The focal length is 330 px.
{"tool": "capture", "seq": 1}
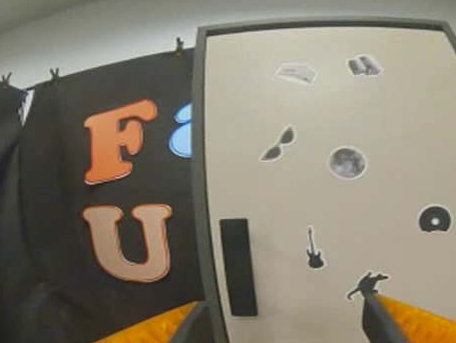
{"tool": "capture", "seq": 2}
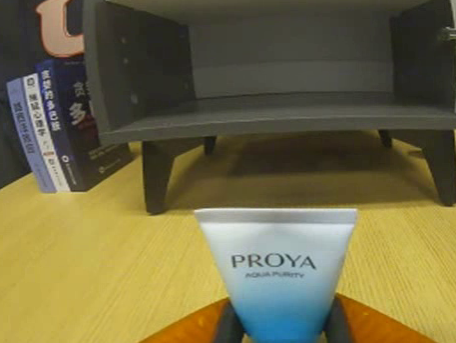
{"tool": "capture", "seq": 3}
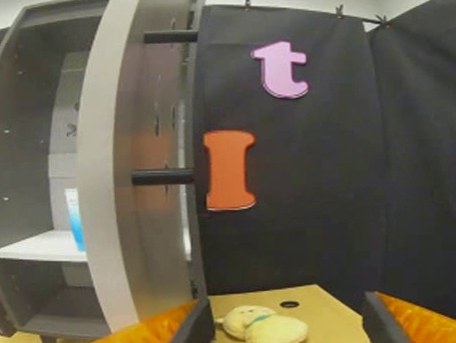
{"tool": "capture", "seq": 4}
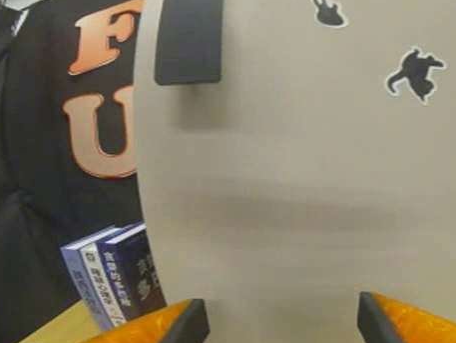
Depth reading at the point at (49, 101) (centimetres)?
88.6 cm
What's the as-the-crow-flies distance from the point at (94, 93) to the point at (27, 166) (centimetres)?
34.2 cm
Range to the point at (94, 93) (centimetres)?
85.2 cm
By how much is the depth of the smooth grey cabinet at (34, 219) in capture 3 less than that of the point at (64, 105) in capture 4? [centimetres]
18.7 cm
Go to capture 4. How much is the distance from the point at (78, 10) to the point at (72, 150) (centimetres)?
51.3 cm
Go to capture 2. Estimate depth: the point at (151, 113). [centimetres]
44.3 cm
